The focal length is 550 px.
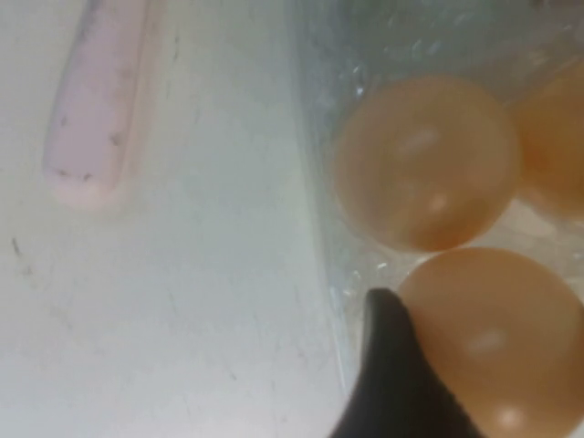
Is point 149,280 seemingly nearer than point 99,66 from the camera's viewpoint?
No

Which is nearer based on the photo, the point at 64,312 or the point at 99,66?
the point at 99,66

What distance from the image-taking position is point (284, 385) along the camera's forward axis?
0.194m

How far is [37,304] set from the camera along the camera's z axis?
178 mm

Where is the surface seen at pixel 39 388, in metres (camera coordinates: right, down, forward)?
(-0.081, 0.054, 0.185)

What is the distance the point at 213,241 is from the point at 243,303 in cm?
2.4

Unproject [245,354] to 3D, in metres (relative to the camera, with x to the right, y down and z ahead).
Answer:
(-0.013, 0.045, 0.191)

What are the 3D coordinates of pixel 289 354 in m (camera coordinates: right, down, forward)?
(0.002, 0.045, 0.189)

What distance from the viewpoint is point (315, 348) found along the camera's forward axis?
0.188 metres

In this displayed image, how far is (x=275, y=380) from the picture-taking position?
7.62 inches

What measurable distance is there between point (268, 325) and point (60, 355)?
69 mm

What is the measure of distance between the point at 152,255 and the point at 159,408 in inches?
2.18

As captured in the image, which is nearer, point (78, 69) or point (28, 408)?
point (78, 69)

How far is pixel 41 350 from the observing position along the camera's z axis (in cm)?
18.2

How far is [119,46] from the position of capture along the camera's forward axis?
0.157 metres

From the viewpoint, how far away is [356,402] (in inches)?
2.85

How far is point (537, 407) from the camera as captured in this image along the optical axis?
106 millimetres

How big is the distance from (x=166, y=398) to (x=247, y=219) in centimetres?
6.9

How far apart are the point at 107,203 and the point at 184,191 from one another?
0.024 metres

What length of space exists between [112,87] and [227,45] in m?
0.036

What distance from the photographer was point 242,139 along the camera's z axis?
0.172m
